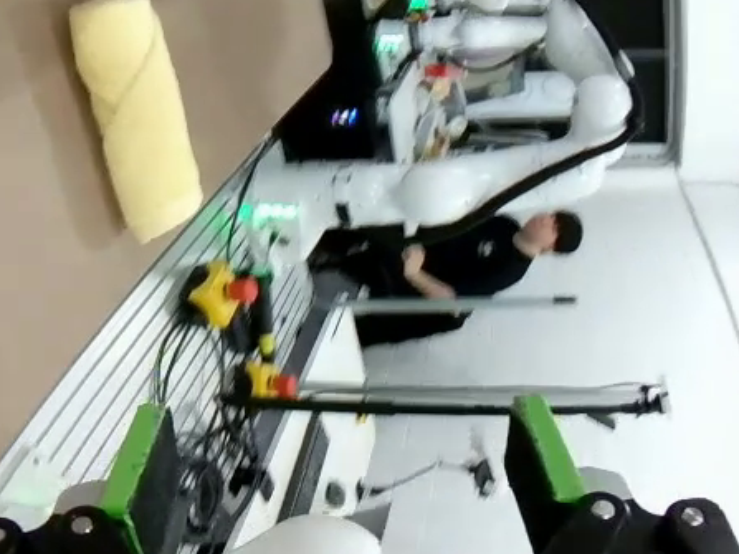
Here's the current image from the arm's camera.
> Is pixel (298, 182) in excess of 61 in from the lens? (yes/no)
No.
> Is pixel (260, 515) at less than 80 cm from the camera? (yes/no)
No.
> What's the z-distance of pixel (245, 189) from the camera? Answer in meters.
The camera is 1.059 m from pixel (245, 189).
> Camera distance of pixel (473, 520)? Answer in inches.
About 90.4 in from the camera.
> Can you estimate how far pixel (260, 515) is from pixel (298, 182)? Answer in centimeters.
Looks like 62.1 cm.
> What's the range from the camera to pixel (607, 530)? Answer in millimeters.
Depth: 94 mm.
